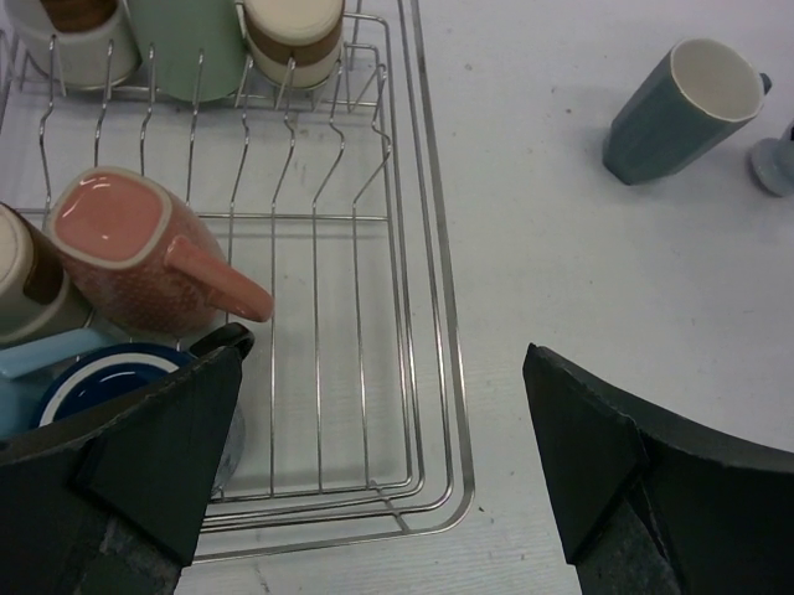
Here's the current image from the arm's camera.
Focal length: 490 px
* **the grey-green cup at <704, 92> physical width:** 7.6 centimeters.
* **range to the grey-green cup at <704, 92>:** 39.5 centimeters.
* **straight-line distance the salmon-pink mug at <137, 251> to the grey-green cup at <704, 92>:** 43.6 centimeters.
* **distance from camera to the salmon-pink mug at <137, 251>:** 22.2 centimeters.
